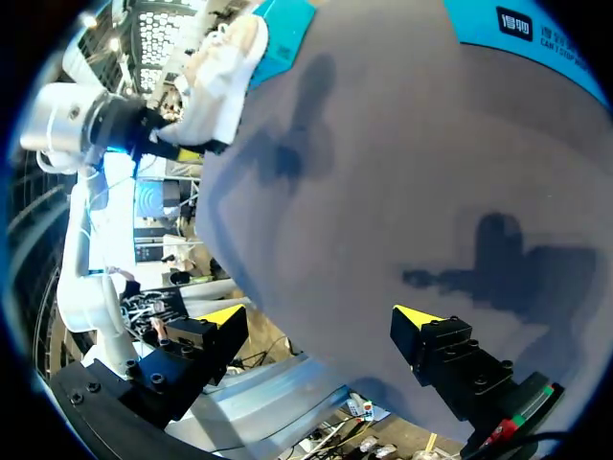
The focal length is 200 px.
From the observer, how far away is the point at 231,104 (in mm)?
225

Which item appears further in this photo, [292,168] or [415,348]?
[292,168]

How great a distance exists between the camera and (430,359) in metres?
0.061

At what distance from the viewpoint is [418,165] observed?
9.11 inches

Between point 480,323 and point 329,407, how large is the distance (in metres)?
0.671

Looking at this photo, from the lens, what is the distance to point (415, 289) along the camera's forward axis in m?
0.240

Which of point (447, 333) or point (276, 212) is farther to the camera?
point (276, 212)

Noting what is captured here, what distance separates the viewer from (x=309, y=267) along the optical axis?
36.5 cm

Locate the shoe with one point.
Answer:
(225,66)

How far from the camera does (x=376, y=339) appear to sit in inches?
10.89

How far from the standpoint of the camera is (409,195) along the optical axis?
0.243m

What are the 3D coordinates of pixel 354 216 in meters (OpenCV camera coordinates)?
(0.052, -0.029, 0.300)

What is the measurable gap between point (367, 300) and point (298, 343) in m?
0.214

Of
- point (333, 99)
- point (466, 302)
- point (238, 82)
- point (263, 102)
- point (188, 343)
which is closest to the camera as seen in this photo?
point (188, 343)

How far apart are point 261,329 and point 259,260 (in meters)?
1.838

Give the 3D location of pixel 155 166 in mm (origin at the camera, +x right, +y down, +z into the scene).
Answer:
(-2067, -870, 1792)

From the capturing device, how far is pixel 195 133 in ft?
0.724

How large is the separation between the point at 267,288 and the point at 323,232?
22.1 cm
